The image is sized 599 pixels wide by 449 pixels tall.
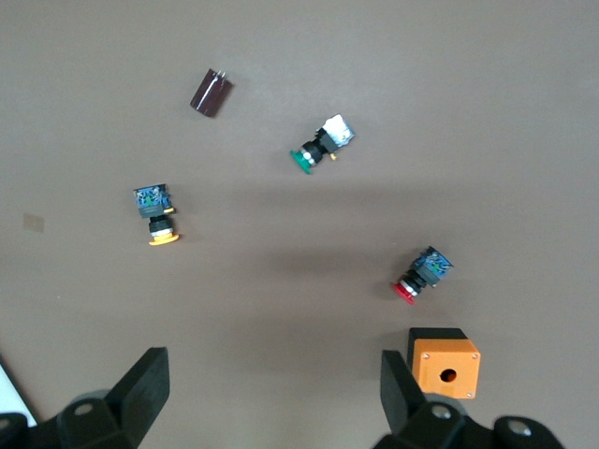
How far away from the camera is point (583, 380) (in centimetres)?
54.3

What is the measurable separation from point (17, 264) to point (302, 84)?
1.601 feet

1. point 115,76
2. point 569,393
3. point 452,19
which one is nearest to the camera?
point 452,19

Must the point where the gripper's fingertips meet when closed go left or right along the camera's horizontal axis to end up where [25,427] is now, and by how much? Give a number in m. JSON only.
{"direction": "left", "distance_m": 0.071}

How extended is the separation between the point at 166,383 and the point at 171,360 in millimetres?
459

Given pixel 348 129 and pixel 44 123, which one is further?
pixel 44 123

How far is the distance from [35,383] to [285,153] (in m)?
0.55

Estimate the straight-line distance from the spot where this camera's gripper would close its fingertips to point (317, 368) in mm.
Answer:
424

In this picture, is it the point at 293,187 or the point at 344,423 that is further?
the point at 344,423

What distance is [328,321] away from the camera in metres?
0.54

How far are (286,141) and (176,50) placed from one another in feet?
0.58

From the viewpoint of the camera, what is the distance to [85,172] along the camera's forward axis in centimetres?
49.3

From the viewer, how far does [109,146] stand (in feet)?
1.59

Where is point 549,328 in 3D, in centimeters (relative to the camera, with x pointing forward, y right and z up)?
(52.5, 36.3, -15.1)

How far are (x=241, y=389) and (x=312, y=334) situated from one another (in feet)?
0.49

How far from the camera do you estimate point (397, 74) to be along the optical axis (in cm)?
44.9

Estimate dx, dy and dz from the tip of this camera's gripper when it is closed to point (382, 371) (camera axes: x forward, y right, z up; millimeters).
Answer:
(-18, 43, 1)

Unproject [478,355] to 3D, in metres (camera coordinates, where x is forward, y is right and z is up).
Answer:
(0.471, 0.232, -0.171)

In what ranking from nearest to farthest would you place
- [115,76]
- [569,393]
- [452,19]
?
[452,19] < [115,76] < [569,393]

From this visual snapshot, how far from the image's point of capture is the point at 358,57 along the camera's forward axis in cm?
44.7

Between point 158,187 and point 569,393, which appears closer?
point 158,187

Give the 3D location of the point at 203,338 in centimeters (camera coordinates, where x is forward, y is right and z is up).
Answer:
(54.9, -14.9, -17.1)

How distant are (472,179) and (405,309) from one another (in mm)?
204

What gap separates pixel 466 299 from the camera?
51.9 cm

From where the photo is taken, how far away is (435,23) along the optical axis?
43.4 centimetres

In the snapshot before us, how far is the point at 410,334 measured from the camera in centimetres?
52.9

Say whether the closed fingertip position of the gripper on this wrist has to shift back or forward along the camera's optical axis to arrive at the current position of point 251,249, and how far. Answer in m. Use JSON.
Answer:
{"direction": "forward", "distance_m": 0.348}
